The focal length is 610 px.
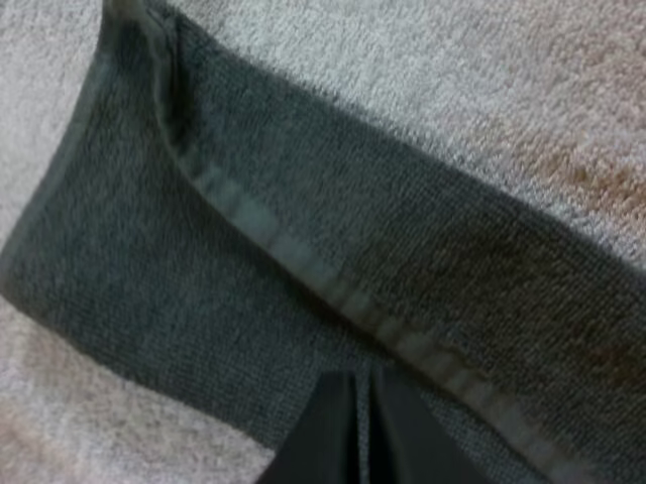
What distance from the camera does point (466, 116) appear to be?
0.689ft

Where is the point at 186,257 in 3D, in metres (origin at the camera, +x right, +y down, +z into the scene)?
(-0.055, 0.002, 0.235)

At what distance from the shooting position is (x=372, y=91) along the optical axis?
8.59 inches

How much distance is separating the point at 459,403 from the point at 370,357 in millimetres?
34

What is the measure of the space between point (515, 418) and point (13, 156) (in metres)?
0.224

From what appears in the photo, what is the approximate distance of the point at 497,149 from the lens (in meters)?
0.207

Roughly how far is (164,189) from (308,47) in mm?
76

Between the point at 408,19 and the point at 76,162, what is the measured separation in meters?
0.139

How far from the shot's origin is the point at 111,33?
24.2cm

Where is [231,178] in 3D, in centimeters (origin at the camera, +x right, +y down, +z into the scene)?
(-3.7, -2.7, 23.3)

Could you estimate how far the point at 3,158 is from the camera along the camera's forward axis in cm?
26.2

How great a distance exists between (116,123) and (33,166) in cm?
4.6

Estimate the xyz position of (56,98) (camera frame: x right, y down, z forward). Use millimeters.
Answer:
(-113, -63, 255)

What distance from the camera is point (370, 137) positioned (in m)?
0.218

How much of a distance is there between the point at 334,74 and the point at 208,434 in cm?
14.3

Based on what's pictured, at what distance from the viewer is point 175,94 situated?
0.236 metres

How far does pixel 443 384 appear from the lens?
0.696 feet

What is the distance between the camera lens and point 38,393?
0.841 feet
